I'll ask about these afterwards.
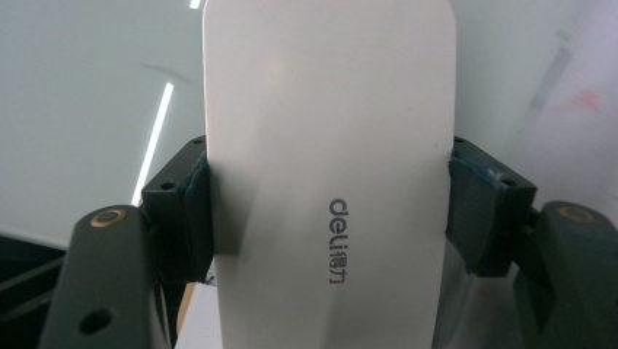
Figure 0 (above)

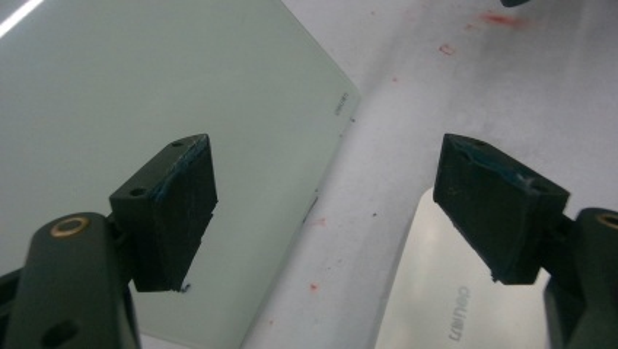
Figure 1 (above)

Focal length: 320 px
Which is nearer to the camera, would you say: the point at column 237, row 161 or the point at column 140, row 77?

the point at column 140, row 77

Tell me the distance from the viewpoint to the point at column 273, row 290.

around 0.206 metres

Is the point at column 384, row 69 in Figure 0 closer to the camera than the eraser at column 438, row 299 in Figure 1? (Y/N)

Y

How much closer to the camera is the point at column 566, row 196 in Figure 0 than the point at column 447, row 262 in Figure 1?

0.076 metres

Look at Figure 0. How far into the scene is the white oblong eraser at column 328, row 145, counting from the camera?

around 0.078 metres

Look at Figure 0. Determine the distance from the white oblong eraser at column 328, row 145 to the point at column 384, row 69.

around 0.023 metres

